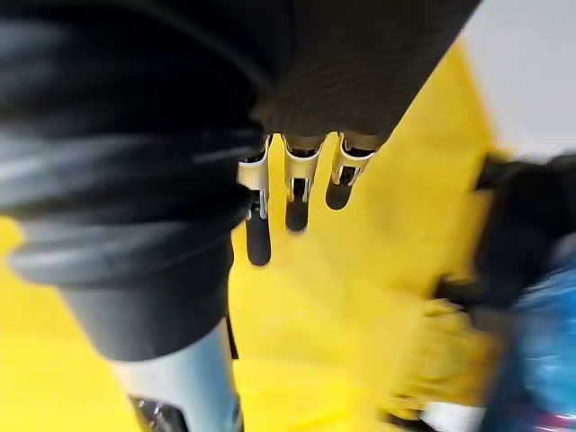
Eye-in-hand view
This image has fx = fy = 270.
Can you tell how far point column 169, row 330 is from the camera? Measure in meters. 0.057 meters.
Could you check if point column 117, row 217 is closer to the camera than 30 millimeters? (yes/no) no
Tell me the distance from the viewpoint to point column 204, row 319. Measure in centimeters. That's 6.1 centimeters.
